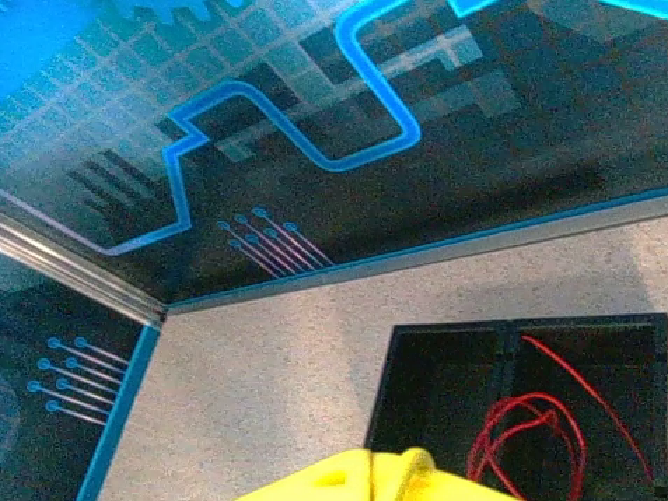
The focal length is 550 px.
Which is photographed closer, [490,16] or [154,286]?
[490,16]

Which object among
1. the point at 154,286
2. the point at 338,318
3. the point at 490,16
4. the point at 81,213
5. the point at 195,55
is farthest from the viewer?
the point at 154,286

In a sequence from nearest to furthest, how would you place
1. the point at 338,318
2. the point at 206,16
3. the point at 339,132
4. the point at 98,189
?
1. the point at 206,16
2. the point at 339,132
3. the point at 338,318
4. the point at 98,189

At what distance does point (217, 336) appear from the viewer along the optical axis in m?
0.851

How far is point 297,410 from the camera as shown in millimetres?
660

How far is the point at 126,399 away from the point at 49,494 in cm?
17.6

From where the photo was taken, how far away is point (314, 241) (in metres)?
0.743

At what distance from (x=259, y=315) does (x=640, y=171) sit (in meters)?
0.531

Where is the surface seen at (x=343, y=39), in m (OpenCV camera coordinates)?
(0.009, -0.178, 0.470)

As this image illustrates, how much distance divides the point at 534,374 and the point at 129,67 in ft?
1.558

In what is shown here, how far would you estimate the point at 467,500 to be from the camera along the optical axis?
6.9cm

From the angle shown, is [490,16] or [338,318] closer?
[490,16]

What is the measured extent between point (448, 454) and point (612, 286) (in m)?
0.219

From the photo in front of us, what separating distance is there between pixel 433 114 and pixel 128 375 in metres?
0.737

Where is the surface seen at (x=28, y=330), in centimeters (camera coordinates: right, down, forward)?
(-47.7, 12.7, 87.5)

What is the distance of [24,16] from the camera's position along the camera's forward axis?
528mm

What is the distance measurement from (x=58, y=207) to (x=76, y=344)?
249 mm

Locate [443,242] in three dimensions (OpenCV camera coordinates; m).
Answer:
(0.135, -0.009, 0.672)

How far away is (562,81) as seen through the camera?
45.4 centimetres

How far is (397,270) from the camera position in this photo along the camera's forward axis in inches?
26.90

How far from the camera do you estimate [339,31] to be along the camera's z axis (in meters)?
0.465

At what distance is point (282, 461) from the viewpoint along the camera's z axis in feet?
2.073
